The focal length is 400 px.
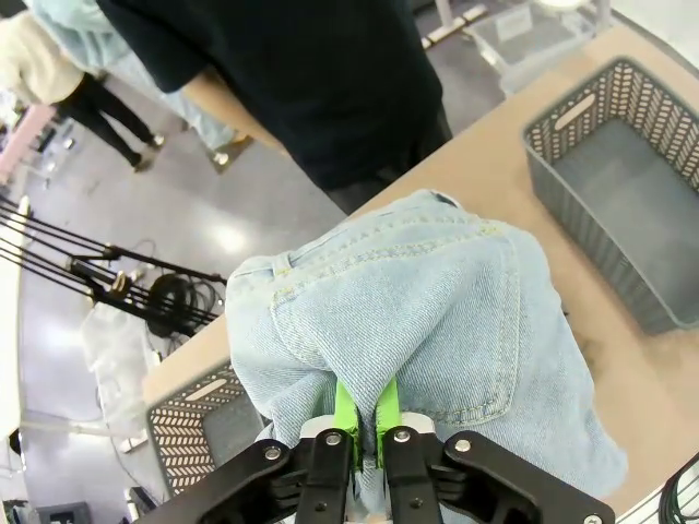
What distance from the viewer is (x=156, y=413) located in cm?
54.1

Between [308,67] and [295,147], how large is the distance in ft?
0.624

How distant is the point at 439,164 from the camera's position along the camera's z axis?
0.589 m

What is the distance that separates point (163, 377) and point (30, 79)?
7.399ft

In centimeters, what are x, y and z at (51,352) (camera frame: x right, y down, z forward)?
(-238.1, 69.5, 248.4)

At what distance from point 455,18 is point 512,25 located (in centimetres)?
37.0

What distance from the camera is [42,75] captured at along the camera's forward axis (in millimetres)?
1655

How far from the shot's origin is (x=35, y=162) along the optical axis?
3.713 meters

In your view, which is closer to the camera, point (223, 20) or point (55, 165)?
point (223, 20)

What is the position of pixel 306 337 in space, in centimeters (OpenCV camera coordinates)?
(-1.4, 2.4, 12.9)

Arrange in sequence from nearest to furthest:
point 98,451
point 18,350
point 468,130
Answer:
1. point 468,130
2. point 18,350
3. point 98,451

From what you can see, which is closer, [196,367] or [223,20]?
[223,20]

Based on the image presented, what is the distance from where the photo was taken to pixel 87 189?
2.920m

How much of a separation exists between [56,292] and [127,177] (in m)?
1.181

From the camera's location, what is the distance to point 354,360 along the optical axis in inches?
4.90

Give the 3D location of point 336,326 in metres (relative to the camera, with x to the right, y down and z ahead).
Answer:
(-0.004, 0.020, 0.129)

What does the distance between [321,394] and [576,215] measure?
0.395 m

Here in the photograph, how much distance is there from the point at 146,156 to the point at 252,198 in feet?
4.165

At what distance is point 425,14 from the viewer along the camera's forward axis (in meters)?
1.909

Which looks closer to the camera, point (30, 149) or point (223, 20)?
point (223, 20)

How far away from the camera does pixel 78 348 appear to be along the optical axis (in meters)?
2.309

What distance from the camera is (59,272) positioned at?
42.95 inches

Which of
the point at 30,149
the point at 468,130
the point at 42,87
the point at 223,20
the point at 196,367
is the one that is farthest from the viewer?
the point at 30,149
